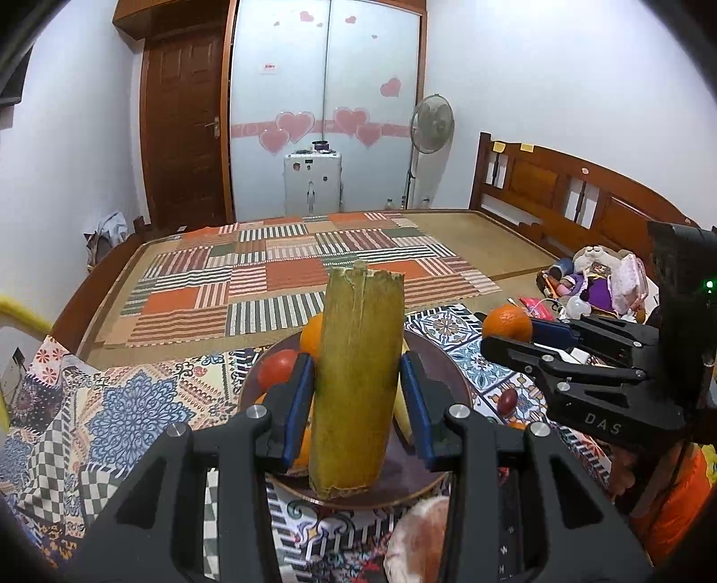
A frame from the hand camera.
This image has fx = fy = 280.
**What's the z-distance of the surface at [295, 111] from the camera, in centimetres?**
Around 164.8 centimetres.

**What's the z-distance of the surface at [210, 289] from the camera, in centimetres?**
Around 71.4 centimetres.

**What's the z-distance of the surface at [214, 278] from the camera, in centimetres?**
Around 76.3 centimetres.

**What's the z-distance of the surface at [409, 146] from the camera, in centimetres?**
Around 205.2 centimetres.

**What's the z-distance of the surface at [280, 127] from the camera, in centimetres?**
Around 168.1 centimetres.

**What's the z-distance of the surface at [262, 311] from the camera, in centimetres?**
Around 64.5 centimetres.

